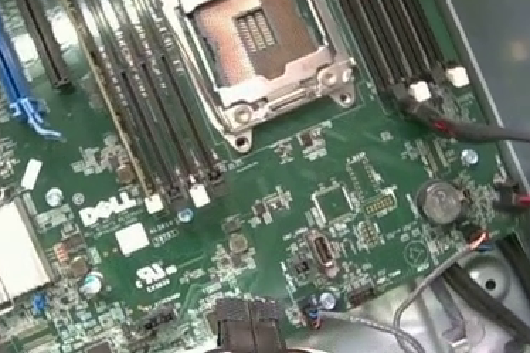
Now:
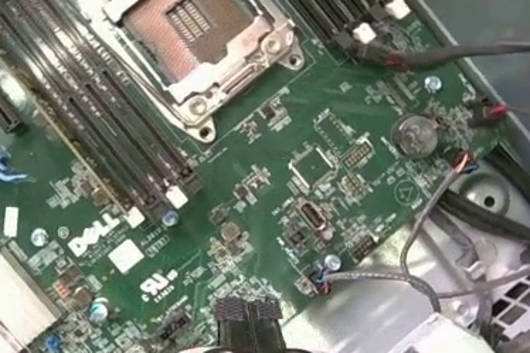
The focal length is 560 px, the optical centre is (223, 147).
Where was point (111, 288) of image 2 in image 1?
[109, 265]
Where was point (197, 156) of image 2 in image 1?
[227, 162]
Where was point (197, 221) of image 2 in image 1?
[210, 225]
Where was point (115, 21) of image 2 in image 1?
[186, 12]
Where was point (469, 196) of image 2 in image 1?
[473, 274]
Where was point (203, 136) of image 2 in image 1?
[238, 145]
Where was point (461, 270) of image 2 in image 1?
[446, 343]
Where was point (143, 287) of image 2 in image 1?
[140, 273]
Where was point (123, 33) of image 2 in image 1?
[191, 25]
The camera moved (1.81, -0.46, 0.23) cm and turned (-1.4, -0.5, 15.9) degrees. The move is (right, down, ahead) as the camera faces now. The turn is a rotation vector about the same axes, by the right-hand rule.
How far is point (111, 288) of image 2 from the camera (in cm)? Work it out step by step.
In image 1: (109, 265)
Lens distortion: small
Without the rotation = (109, 265) rotated by (1.4, 0.5, -15.9) degrees = (149, 277)
Parallax in x = 149 - 111 = 38 px
Pixels from centre = 149 - 223 = -74 px
Depth = (focal length * move right - pixels from centre * move ahead) / parallax = (560 * 1.81 - (-74) * 0.23) / 38 = (1013.6 - (-17.02)) / 38 = 1030.62 / 38 = 27.1 cm
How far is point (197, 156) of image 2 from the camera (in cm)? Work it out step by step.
In image 1: (227, 162)
Lens distortion: small
Without the rotation = (227, 162) rotated by (1.4, 0.5, -15.9) degrees = (234, 146)
Parallax in x = 234 - 197 = 37 px
Pixels from centre = 234 - 223 = 11 px
Depth = (focal length * move right - pixels from centre * move ahead) / parallax = (560 * 1.81 - 11 * 0.23) / 37 = (1013.6 - 2.53) / 37 = 1011.07 / 37 = 27.3 cm
